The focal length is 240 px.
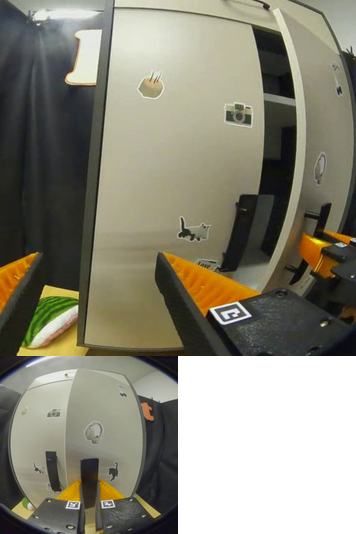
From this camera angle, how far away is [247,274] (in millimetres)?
556

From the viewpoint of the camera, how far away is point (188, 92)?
0.31m

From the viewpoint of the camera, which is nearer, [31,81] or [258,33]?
[258,33]

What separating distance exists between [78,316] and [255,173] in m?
0.43

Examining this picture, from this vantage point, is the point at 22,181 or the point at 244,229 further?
the point at 22,181

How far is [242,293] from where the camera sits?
0.334 feet

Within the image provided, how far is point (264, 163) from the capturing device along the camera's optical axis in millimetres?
654

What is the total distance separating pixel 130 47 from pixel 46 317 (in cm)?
74.2

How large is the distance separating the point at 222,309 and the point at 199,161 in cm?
26.6

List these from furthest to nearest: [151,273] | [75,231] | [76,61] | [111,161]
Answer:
[75,231]
[76,61]
[151,273]
[111,161]

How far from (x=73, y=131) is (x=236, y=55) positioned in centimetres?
67.5

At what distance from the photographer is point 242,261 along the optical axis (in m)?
0.63

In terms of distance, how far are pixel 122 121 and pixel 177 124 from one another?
76 millimetres

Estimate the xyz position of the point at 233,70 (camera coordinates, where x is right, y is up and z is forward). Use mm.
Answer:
(101, 182, 324)

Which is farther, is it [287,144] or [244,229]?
[287,144]

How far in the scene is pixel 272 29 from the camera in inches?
13.17

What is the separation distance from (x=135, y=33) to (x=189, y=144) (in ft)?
0.70

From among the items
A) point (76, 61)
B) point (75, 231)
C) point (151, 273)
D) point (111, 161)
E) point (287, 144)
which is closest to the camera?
point (111, 161)

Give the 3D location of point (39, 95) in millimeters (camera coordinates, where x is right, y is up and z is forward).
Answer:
(-516, 365, 720)

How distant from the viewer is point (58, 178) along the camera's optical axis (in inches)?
31.43

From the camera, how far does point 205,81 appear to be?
12.49 inches

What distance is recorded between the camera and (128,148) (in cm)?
30.8

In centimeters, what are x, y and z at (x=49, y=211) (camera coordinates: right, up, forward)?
(-50.3, -16.4, 81.3)
